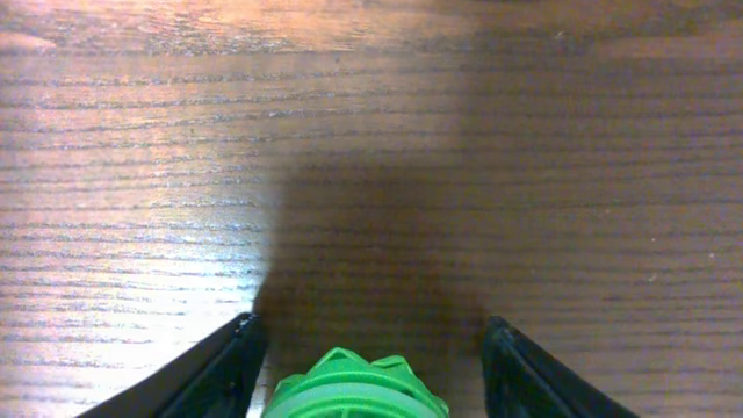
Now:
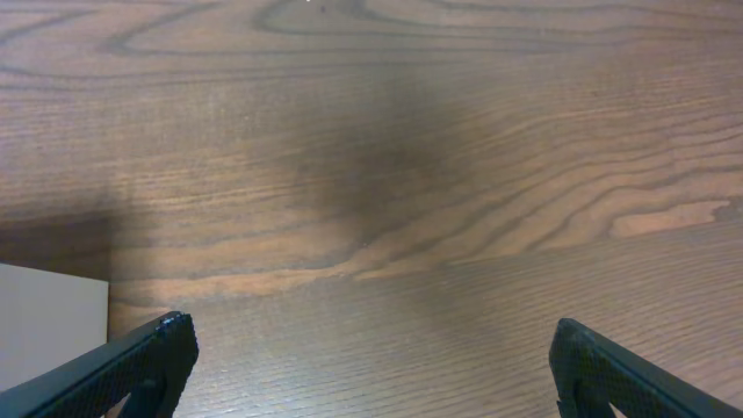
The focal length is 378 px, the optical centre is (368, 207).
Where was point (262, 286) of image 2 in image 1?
[318, 24]
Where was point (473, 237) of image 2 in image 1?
out of view
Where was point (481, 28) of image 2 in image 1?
out of view
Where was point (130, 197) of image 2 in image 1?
out of view
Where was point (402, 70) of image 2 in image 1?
out of view
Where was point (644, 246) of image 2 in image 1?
out of view
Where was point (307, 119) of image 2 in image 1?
out of view
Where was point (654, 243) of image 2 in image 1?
out of view
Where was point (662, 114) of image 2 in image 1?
out of view
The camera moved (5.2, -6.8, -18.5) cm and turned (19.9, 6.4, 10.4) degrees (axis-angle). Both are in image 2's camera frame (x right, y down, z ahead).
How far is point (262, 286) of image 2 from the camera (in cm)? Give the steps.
Same point in image 1: (318, 24)
Lens distortion: small
With the camera's turn undone = (318, 24) rotated by (-19.9, -6.4, -10.4) degrees = (262, 179)
Disparity in y = 179 - 286 = -107 px
Pixels from centre = 179 - 207 = -28 px
Depth = (focal length * move down - pixels from centre * move ahead) / disparity = (378 * (-6.8) - (-28) * (-18.5)) / (-107) = (-2570.4 - 518) / (-107) = -3088.4 / (-107) = 28.9 cm
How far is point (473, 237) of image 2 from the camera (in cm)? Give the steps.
Same point in image 1: out of view, so can't triangulate
Depth: about 31.2 cm
